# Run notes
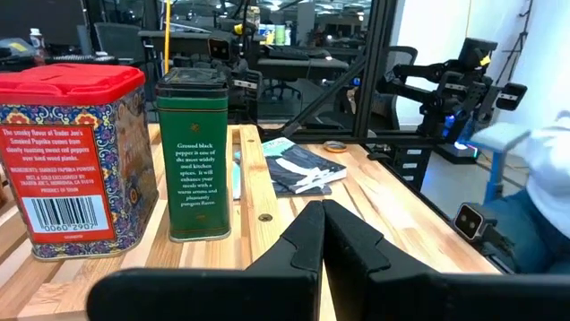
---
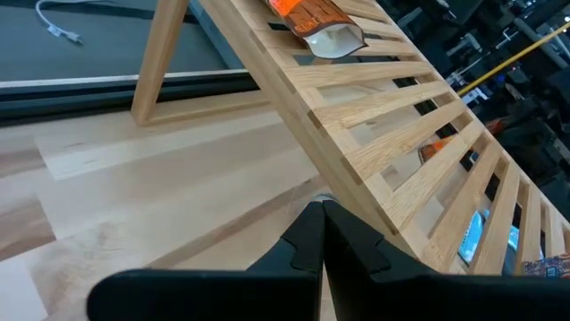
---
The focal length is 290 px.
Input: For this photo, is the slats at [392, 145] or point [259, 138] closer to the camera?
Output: the slats at [392, 145]
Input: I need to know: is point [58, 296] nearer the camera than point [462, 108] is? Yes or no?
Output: yes
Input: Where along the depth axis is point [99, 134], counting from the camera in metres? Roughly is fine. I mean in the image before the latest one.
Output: 0.12 meters
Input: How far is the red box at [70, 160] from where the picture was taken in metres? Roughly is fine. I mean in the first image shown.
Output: 0.12 meters
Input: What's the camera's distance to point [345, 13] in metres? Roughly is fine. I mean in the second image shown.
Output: 0.18 meters
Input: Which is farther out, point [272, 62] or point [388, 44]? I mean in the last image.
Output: point [388, 44]
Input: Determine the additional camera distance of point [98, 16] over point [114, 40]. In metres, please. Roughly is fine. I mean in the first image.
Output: 0.47 meters
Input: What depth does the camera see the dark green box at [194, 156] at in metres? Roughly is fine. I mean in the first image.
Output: 0.14 meters
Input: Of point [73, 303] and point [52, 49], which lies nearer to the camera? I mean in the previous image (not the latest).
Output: point [73, 303]
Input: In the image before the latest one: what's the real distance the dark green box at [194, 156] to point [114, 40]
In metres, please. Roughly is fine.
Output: 2.84 meters
